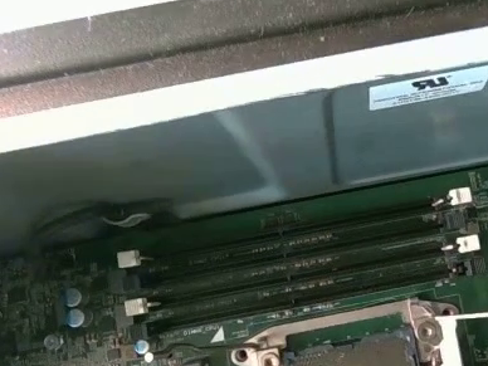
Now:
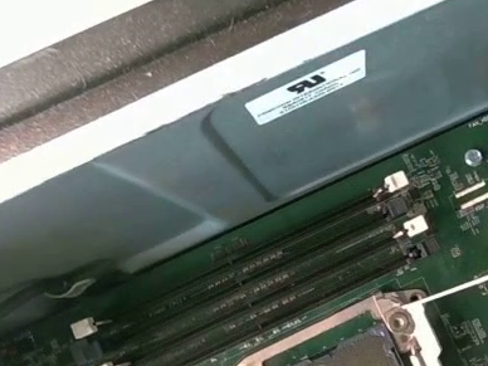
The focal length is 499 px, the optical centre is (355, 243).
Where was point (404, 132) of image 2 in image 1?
[480, 151]
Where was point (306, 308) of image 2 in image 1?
[341, 295]
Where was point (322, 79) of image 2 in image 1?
[445, 82]
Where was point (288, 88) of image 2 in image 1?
[413, 83]
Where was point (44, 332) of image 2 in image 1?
[87, 254]
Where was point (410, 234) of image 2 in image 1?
[461, 250]
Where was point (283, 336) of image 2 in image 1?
[312, 316]
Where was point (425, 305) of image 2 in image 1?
[458, 321]
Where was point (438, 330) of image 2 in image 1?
[463, 348]
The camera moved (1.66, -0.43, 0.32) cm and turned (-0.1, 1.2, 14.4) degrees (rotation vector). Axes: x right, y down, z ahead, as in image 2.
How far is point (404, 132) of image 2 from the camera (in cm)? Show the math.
Same point in image 1: (480, 151)
Lens distortion: small
With the camera's turn undone = (480, 151) rotated by (0.1, -1.2, -14.4) degrees = (442, 124)
Shift in x = 442 − 404 = 38 px
Pixels from centre = 442 − 355 = 87 px
Depth = (focal length × move right − pixels from centre × move ahead) ÷ shift = (499 × 1.66 − 87 × 0.32) ÷ 38 = (828.34 − 27.84) ÷ 38 = 800.5 ÷ 38 = 21.1 cm
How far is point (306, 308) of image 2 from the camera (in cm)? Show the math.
Same point in image 1: (341, 295)
Lens distortion: small
With the camera's turn undone = (341, 295) rotated by (0.1, -1.2, -14.4) degrees = (344, 297)
Shift in x = 344 − 306 = 38 px
Pixels from centre = 344 − 355 = -11 px
Depth = (focal length × move right − pixels from centre × move ahead) ÷ shift = (499 × 1.66 − (-11) × 0.32) ÷ 38 = (828.34 − (-3.52)) ÷ 38 = 831.86 ÷ 38 = 21.9 cm
